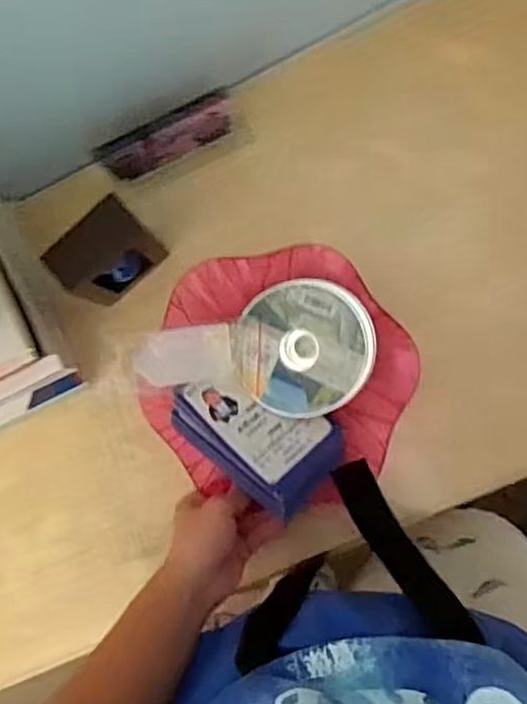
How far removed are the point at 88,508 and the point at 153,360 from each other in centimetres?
18.2

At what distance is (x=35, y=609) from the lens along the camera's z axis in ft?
2.095

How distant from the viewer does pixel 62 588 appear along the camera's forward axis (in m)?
0.636

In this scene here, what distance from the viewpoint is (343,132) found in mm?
605

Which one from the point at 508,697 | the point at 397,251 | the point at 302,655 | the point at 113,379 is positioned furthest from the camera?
the point at 397,251

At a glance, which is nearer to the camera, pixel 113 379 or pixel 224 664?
pixel 224 664

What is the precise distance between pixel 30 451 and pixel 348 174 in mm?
406

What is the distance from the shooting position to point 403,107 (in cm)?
59.8

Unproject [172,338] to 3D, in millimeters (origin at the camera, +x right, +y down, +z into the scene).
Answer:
(-82, -12, 575)

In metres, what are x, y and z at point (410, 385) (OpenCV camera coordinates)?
(0.127, 0.030, 0.588)

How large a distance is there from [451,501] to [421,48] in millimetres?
402

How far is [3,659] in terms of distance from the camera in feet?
2.092

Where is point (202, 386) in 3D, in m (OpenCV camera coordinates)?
(-0.056, 0.031, 0.582)

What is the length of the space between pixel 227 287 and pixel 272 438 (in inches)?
5.52

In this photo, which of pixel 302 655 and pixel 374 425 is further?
pixel 374 425

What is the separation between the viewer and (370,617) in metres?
0.446

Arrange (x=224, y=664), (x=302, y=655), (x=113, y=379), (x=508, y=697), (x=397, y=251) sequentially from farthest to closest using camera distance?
(x=397, y=251), (x=113, y=379), (x=224, y=664), (x=302, y=655), (x=508, y=697)

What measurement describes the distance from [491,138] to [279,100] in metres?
0.189

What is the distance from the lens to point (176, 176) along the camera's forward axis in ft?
2.021

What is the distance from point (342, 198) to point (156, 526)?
362 millimetres

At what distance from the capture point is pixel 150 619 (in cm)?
47.6

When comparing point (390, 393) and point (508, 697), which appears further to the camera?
point (390, 393)

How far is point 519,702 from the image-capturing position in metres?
0.324
